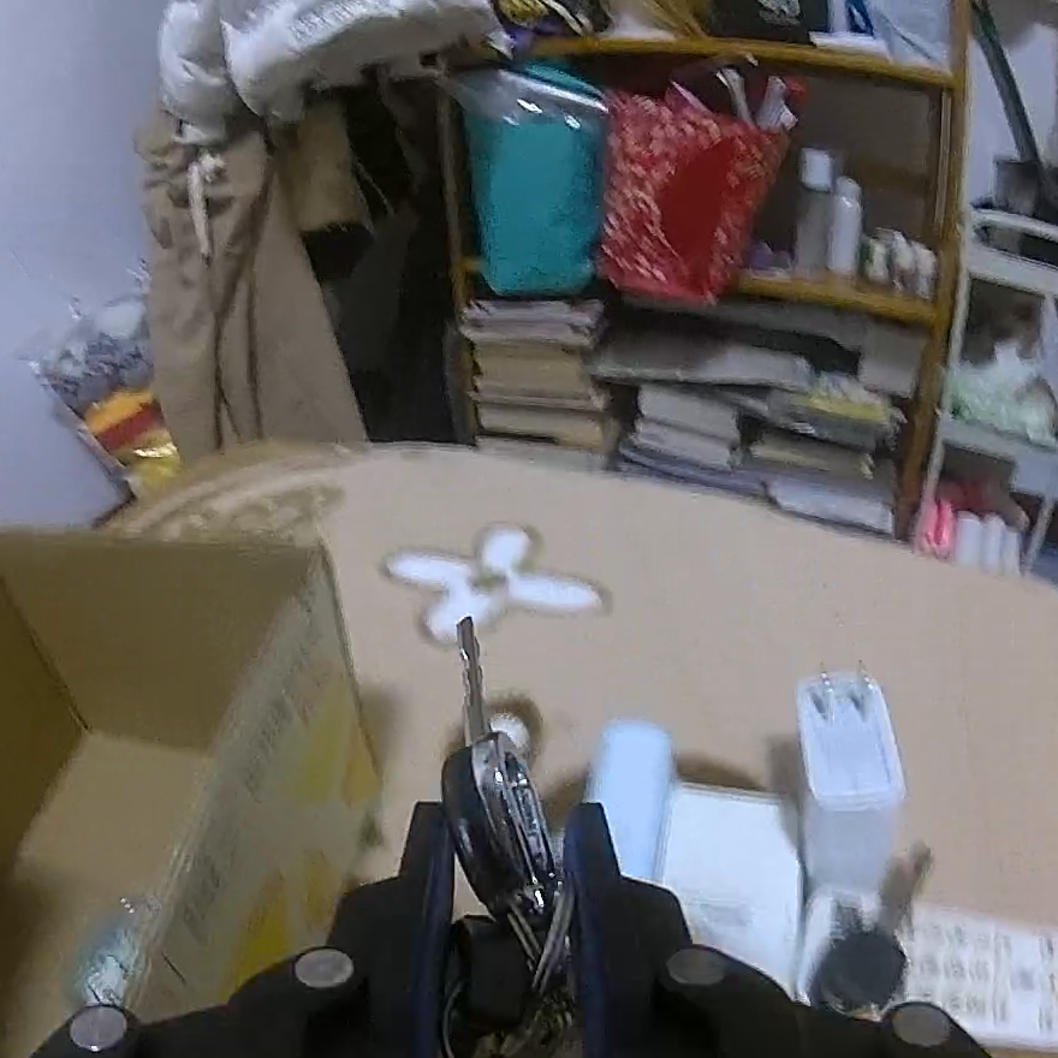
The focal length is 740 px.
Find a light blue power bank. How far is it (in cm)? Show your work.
Position in the image: (629, 789)
Edges: (586, 791), (670, 804)
Size in the image = sqrt((670 - 586)^2 + (804 - 791)^2) = 85 px
True size: about 2.9 cm
Depth = focal length * true size / size in the image = 740 * 2.9 / 85 = 25.2 cm
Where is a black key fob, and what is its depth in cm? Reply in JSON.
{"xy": [863, 963], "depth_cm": 18.3}
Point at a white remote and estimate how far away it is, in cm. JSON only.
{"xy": [1038, 981], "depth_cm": 17.5}
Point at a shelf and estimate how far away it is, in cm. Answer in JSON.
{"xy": [828, 295], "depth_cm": 82.2}
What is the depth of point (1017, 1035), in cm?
16.5
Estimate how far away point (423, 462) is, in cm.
49.4
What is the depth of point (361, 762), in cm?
24.8
